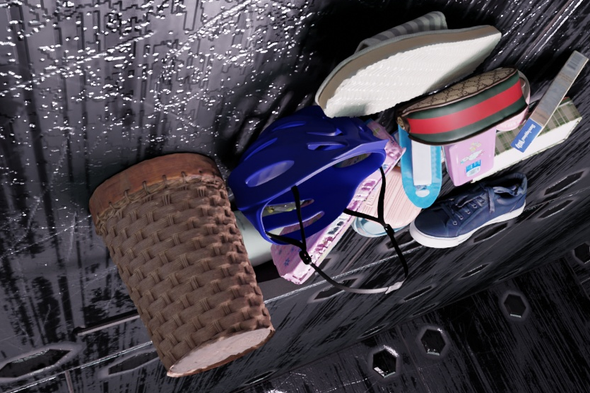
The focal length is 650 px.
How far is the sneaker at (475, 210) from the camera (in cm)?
134.4
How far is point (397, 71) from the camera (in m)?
0.669
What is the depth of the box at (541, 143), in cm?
114.2
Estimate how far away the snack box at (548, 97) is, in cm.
94.5
